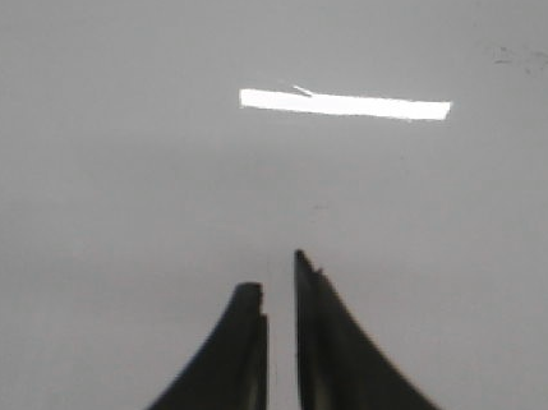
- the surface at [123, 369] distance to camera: 14.5 in
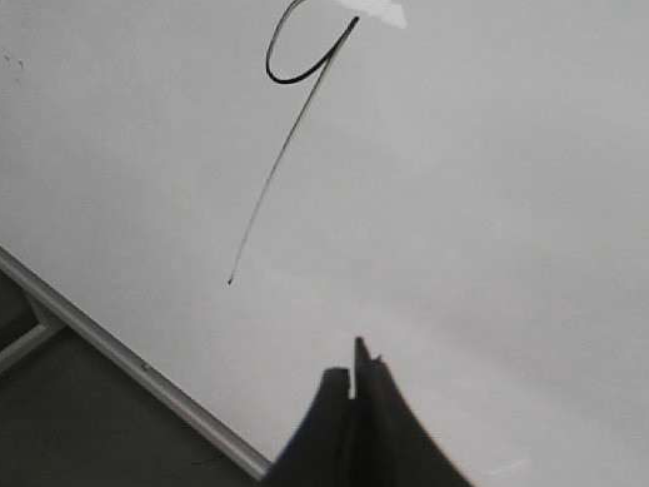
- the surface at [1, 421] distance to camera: 45.5 in
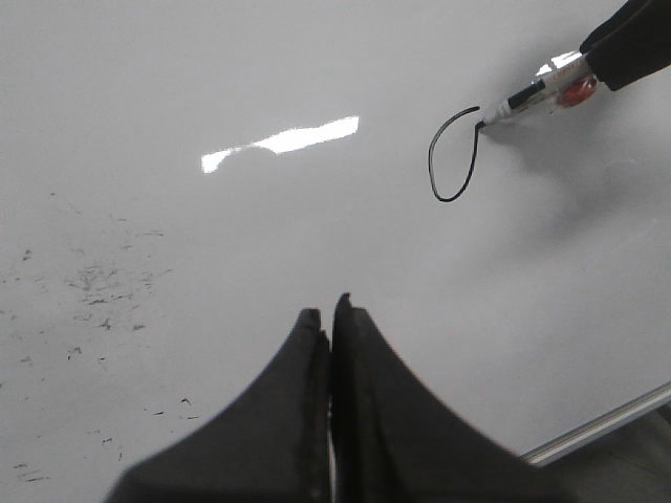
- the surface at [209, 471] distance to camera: 2.2 in
